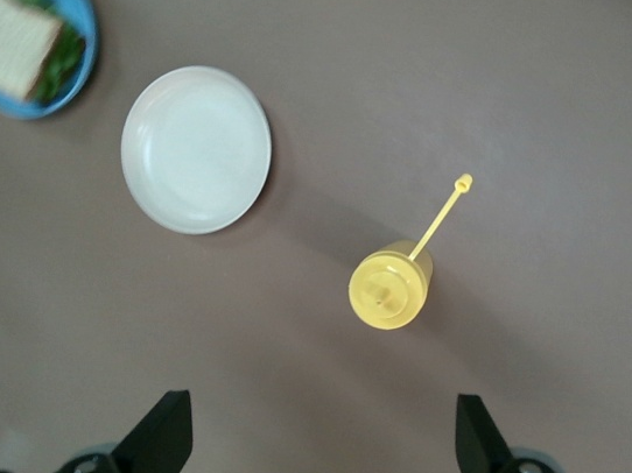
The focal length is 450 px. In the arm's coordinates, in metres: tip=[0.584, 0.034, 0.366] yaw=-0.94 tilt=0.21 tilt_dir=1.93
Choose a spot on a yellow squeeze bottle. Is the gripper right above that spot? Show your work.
Yellow squeeze bottle: at (390, 284)
Going straight down, the gripper lands at: (392, 300)
Gap right in the image ~ -0.001 m
Gap up in the image ~ 0.013 m
Image right, in the arm's axes = (cos(yaw), sin(yaw)) = (cos(-0.94), sin(-0.94)) = (0.590, -0.808)
Image up, in the arm's axes = (-sin(yaw), cos(yaw)) = (0.808, 0.590)
Move = gap right * image right + gap up * image up = -0.001 * (0.590, -0.808) + 0.013 * (0.808, 0.590) = (0.010, 0.008) m
New position = tip + move = (0.584, 0.034) + (0.010, 0.008) = (0.594, 0.042) m
Length of the move = sqrt(0.010**2 + 0.008**2) = 0.013 m
Lined up (within 0.02 m)? 0.013 < 0.02, so yes
